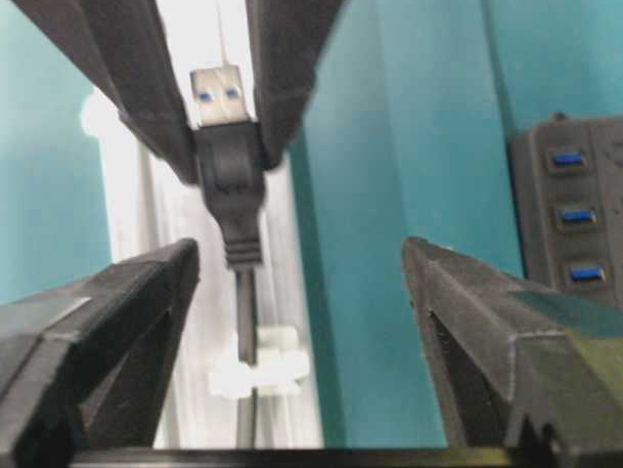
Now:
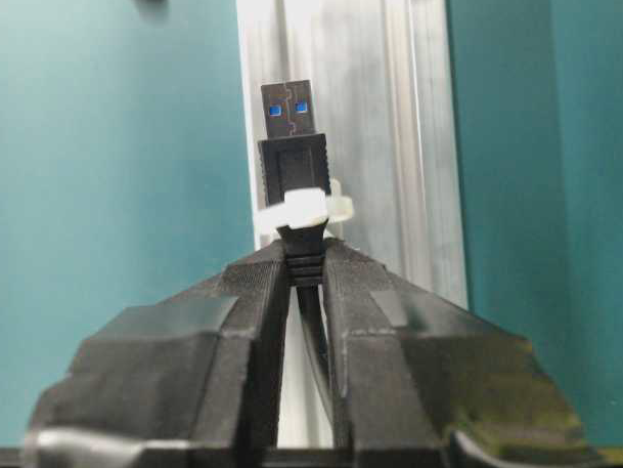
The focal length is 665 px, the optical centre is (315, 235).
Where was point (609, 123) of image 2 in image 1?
out of view
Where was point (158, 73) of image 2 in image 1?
out of view
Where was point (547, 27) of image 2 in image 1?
out of view
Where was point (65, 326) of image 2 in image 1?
out of view
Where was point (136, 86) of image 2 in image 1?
out of view
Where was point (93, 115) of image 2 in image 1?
out of view
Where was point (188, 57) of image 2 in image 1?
out of view
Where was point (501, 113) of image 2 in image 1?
out of view
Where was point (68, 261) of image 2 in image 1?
out of view
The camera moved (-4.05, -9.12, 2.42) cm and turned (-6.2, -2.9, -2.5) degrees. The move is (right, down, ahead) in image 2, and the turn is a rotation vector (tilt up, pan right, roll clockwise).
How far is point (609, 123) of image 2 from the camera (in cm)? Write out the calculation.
Same point in image 1: out of view, so can't triangulate
Estimated depth ≈ 22.2 cm
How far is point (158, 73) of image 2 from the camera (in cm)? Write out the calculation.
Same point in image 1: out of view, so can't triangulate
Estimated depth ≈ 21.3 cm
